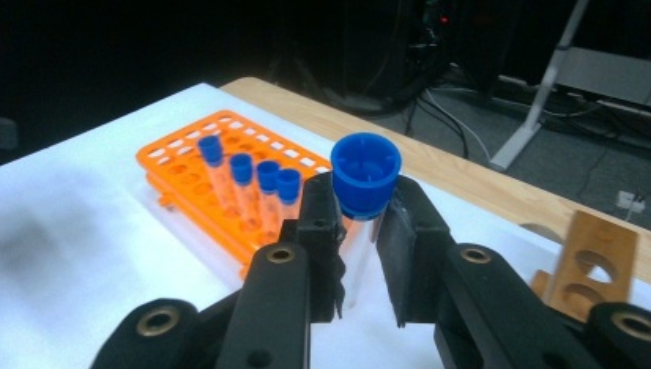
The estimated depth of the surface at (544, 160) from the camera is one hundred forty-two centimetres.
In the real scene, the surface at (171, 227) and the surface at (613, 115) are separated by two hundred seven centimetres, point to point.
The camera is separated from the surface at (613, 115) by one hundred sixty-five centimetres.
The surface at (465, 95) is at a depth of one hundred eighty-eight centimetres.
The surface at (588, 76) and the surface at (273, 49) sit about one hundred thirty-one centimetres from each other.
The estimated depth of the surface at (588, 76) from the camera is one hundred thirty-four centimetres.
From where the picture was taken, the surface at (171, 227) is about thirty-four centimetres away.
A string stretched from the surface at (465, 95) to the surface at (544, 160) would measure sixty-two centimetres.
